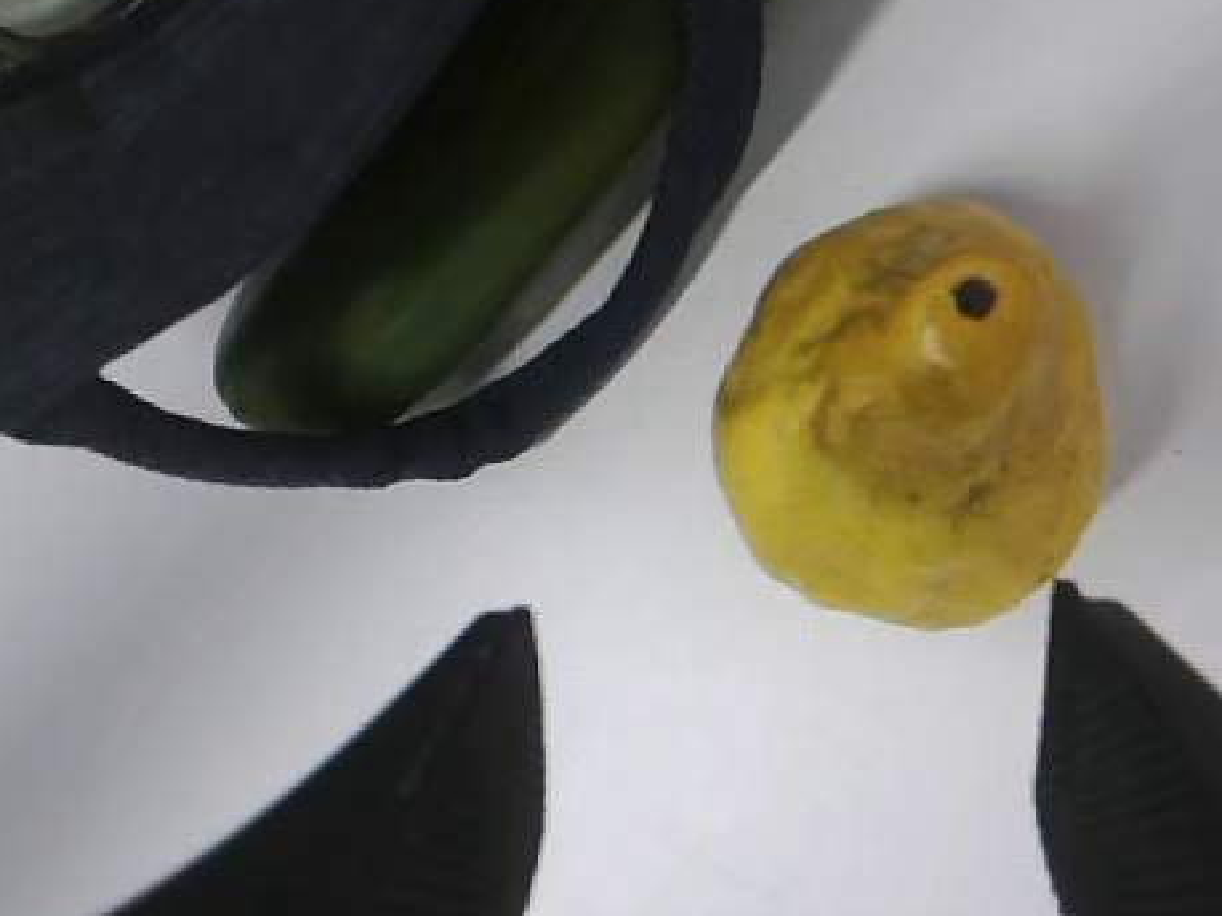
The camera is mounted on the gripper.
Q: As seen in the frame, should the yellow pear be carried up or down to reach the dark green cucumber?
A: up
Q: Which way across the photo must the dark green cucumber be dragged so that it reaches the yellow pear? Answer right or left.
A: right
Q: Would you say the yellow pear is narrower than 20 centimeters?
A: yes
